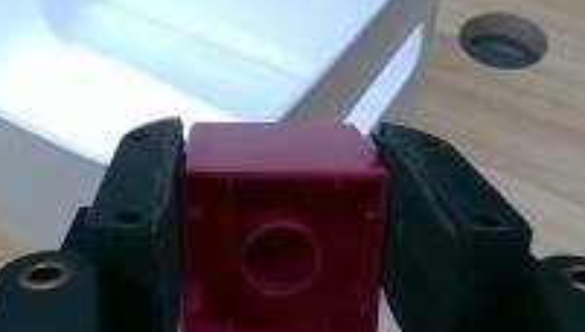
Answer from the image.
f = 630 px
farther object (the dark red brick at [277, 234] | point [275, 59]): Point [275, 59]
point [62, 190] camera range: 18.3 cm
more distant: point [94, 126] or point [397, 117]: Point [94, 126]
